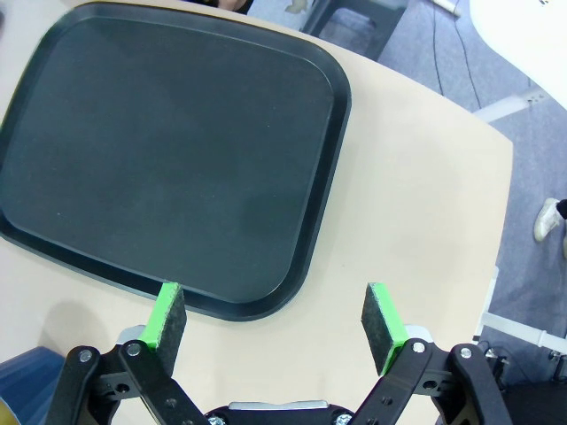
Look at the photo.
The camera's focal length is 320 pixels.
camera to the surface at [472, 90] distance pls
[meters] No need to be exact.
1.32
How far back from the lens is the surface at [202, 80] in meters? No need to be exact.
0.27
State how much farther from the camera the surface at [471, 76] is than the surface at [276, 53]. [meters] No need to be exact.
1.04
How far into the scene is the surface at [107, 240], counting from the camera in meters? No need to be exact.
0.26
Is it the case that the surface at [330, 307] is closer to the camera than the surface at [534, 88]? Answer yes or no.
yes
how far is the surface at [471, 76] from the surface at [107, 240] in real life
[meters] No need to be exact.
1.72
